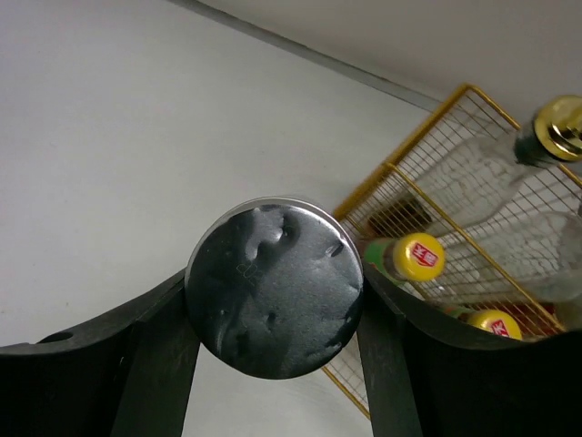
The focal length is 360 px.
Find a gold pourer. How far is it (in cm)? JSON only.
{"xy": [559, 127], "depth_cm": 18.3}
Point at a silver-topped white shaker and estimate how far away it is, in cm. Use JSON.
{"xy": [274, 289], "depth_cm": 11.4}
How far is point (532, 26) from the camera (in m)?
0.385
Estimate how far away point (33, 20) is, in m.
0.509
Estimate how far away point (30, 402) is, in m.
0.053
